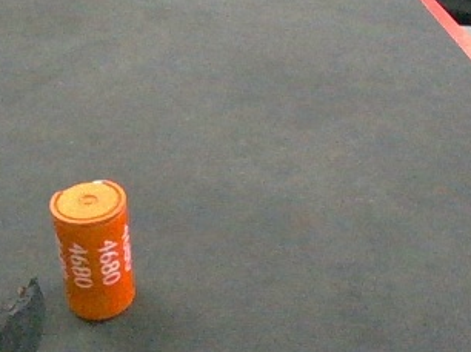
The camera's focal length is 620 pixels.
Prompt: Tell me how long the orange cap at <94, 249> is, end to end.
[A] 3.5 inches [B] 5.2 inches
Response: A

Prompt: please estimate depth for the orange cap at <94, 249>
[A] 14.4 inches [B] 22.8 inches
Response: A

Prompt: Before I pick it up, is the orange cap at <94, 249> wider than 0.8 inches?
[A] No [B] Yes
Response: B

